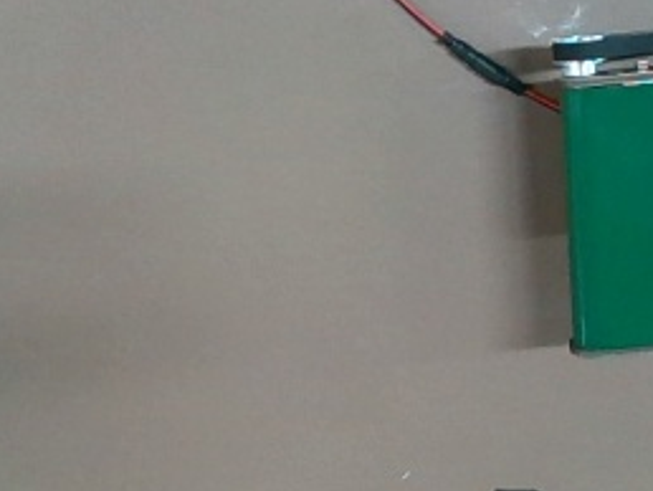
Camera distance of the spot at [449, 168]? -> approximately 0.605 meters
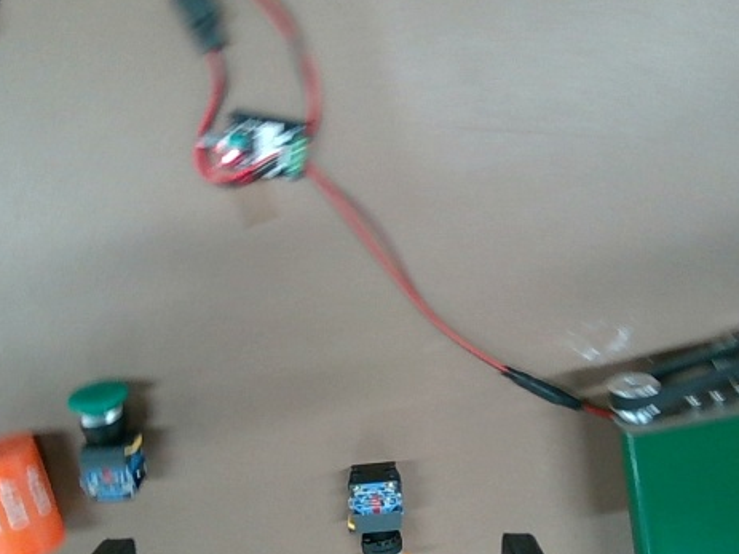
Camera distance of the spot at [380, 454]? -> approximately 0.437 meters
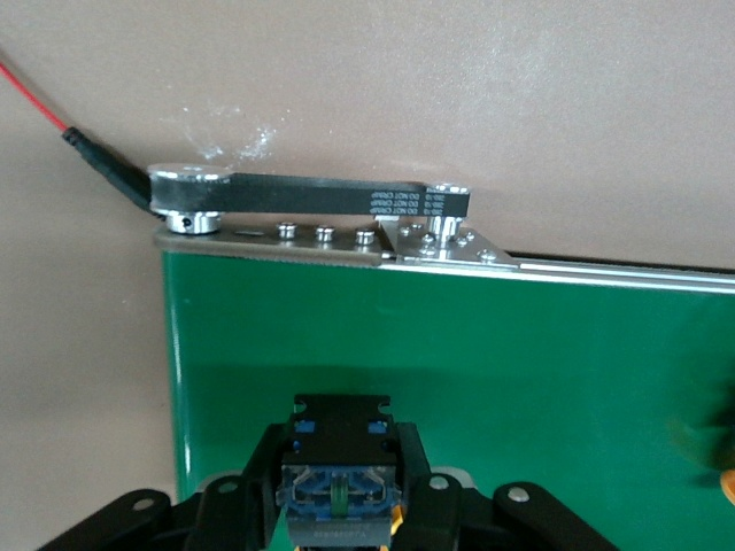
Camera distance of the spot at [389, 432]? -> approximately 0.144 meters
